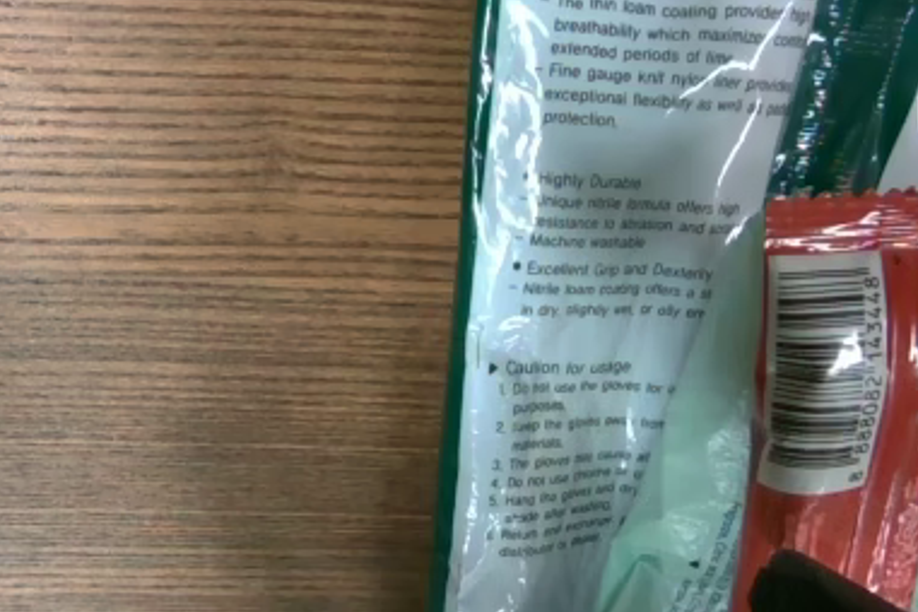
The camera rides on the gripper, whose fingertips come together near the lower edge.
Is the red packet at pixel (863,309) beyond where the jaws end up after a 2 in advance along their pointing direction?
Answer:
No.
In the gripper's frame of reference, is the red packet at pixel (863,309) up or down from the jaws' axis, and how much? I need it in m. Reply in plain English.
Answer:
The up/down offset of the red packet at pixel (863,309) from the tool axis, in the gripper's frame, is 0.030 m up.
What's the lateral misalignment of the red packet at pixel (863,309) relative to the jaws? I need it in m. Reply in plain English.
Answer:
The horizontal offset in the image from the tool tip to the red packet at pixel (863,309) is 0.068 m to the right.
